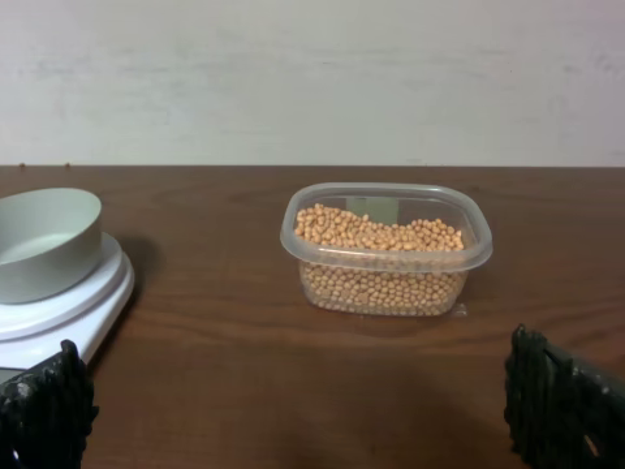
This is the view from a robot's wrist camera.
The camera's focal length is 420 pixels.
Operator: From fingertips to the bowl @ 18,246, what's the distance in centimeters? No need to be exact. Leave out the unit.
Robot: 37
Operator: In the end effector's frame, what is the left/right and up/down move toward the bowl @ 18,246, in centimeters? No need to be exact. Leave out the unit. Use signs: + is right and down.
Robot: [-24, 10]
